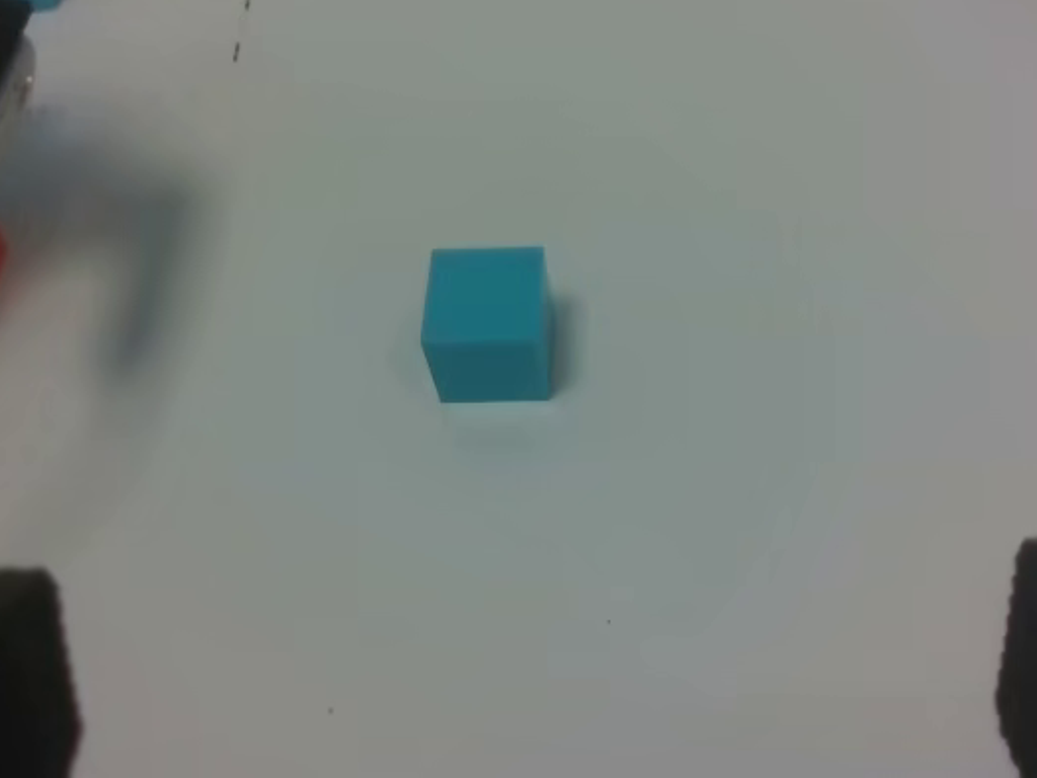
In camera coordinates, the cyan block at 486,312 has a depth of 41 centimetres.
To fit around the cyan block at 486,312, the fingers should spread 4 centimetres.
